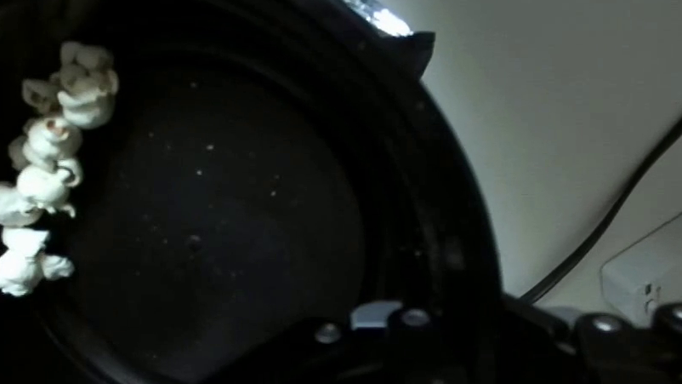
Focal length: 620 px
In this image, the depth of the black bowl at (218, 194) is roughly 184 millimeters.
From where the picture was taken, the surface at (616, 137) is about 415 millimeters away.
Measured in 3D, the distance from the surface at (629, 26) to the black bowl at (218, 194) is 289 millimeters.
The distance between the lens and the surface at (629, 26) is 371 millimeters.
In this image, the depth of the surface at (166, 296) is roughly 198 millimeters.
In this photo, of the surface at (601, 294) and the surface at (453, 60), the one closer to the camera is the surface at (453, 60).
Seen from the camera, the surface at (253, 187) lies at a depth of 182 millimeters.
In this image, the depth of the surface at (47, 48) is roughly 166 millimeters.
